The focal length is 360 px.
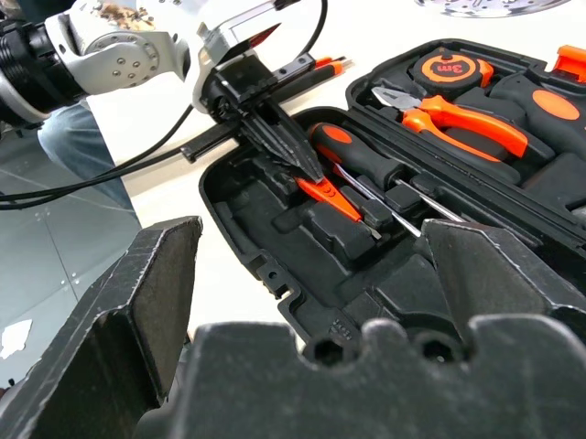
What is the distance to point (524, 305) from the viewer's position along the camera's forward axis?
0.206 feet

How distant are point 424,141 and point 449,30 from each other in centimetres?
23.1

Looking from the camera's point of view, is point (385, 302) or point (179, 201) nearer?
point (385, 302)

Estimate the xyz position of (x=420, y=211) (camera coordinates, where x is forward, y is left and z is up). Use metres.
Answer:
(0.237, -0.085, 0.004)

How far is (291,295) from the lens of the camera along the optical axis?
0.199 meters

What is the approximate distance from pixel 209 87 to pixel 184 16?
4.7 cm

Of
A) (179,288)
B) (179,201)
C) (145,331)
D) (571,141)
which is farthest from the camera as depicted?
(179,201)

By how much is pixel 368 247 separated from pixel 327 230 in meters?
0.028

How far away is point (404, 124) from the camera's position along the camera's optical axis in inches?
11.02

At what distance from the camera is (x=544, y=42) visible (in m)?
0.354

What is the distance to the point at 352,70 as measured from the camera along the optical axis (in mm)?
393

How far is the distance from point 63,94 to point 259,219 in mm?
173

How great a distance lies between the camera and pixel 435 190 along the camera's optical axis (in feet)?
0.781

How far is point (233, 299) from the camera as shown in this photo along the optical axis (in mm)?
235

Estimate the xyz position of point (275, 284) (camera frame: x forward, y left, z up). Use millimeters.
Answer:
(205, 8, -38)

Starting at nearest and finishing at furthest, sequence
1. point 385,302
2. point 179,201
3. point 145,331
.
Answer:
point 145,331
point 385,302
point 179,201

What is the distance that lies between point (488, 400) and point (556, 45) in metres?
0.425

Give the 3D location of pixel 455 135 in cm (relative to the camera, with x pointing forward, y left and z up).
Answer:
(26.9, -12.3, 6.0)

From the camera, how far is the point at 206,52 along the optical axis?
0.787ft

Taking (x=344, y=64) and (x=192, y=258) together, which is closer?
(x=192, y=258)

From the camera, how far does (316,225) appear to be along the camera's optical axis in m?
0.236

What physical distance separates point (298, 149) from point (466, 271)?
191 mm

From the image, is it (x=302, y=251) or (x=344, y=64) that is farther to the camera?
(x=344, y=64)
